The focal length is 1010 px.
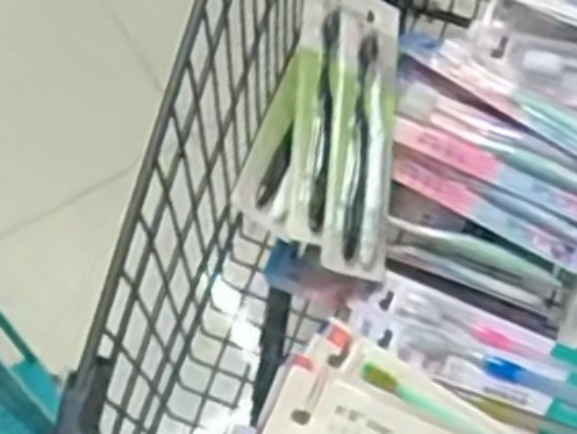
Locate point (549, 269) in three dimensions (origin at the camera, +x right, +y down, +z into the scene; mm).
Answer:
(210, 42, 814)

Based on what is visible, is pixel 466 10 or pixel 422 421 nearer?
pixel 422 421

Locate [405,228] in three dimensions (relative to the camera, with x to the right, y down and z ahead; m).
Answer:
(0.096, 0.009, 0.831)

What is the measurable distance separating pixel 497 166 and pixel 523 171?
0.02 metres

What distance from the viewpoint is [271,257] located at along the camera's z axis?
840mm

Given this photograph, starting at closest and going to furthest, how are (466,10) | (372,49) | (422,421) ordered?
1. (422,421)
2. (372,49)
3. (466,10)

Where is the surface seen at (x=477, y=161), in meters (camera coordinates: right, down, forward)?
(0.155, -0.046, 0.828)

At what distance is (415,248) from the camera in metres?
0.83

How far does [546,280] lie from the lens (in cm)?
81.4

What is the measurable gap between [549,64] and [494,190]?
5.41 inches

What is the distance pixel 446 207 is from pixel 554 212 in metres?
0.09

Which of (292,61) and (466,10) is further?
(466,10)

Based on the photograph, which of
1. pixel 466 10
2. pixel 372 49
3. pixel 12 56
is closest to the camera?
pixel 372 49

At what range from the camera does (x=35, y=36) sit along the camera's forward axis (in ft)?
5.67

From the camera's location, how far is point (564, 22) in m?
0.85

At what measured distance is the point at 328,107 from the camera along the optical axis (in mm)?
815

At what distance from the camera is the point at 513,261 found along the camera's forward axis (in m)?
0.82

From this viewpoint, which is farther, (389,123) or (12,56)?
(12,56)

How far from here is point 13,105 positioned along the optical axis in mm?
1792

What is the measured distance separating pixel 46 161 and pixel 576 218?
1226 millimetres

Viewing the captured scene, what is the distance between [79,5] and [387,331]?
1.12m

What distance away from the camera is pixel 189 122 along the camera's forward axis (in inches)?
24.22

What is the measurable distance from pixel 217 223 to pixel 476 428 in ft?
0.77
